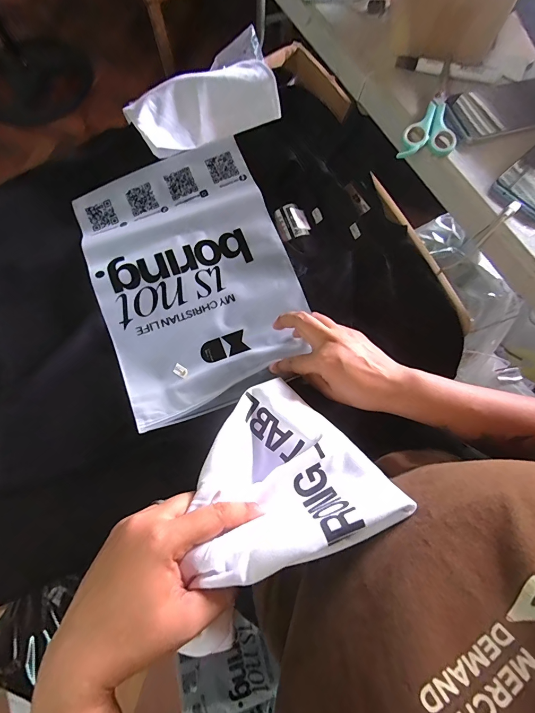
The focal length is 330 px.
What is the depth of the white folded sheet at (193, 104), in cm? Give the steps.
Opposite edges: (127, 121), (273, 72)
Actual span ≈ 20.9 cm
Apparent span = √((273 − 127)² + (121 − 72)²) = 154 px
Depth = focal length × actual span / apparent span = 330 × 20.9 / 154 = 44.8 cm
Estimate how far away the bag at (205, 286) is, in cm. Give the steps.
Opposite edges: (155, 163), (233, 402)
Actual span ≈ 32.0 cm
Apparent span = √((233 − 155)² + (402 − 163)²) = 251 px
Depth = focal length × actual span / apparent span = 330 × 32.0 / 251 = 42.1 cm
